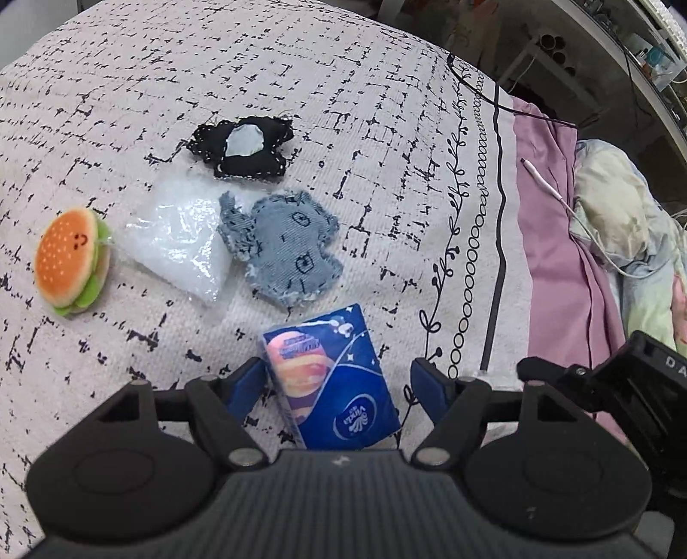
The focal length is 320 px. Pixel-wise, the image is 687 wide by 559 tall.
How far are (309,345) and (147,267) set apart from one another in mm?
101

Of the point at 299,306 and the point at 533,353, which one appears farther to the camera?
the point at 533,353

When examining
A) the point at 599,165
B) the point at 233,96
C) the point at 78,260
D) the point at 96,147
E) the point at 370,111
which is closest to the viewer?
the point at 78,260

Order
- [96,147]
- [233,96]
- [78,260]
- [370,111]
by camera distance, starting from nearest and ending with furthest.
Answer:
[78,260]
[96,147]
[233,96]
[370,111]

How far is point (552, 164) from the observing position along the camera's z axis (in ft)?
1.096

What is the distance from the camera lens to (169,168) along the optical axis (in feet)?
0.593

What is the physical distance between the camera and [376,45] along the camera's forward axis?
0.303 m

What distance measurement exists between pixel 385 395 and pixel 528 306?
0.157m

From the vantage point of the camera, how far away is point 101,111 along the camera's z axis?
0.184 meters

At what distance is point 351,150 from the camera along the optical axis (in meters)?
0.221

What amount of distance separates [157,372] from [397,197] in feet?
0.612

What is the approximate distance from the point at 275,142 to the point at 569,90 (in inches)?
36.01

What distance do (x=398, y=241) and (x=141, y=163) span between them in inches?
7.19

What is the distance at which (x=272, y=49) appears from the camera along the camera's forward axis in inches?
10.30

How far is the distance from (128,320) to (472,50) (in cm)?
83.8

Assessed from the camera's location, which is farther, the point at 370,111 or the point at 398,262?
the point at 370,111

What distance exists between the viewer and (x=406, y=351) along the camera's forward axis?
184mm

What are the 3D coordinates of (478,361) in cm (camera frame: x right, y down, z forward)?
(9.5, 5.1, 20.2)

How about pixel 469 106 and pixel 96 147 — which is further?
pixel 469 106

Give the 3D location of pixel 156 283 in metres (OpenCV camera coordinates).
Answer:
(-0.098, -0.002, 0.151)

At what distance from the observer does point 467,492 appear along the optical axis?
4.8 centimetres

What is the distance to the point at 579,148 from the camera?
1.141 ft

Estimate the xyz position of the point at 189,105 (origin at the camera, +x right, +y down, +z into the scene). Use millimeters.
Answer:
(-121, -146, 206)
